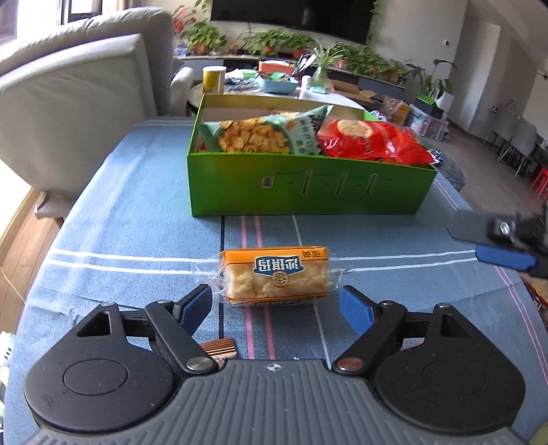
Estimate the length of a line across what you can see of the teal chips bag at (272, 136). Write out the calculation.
Real size ≈ 10.5 cm
Edges: (205, 146), (318, 130)
Apparent size = sqrt((318 - 205)^2 + (146 - 130)^2) = 114 px
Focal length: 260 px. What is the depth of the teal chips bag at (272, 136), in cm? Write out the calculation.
Depth = focal length * real size / apparent size = 260 * 10.5 / 114 = 23.9 cm
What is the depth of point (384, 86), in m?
2.228
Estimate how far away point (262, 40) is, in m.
1.837
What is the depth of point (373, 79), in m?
2.172
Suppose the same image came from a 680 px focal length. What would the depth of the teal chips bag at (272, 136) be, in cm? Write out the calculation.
Depth = focal length * real size / apparent size = 680 * 10.5 / 114 = 62.6 cm
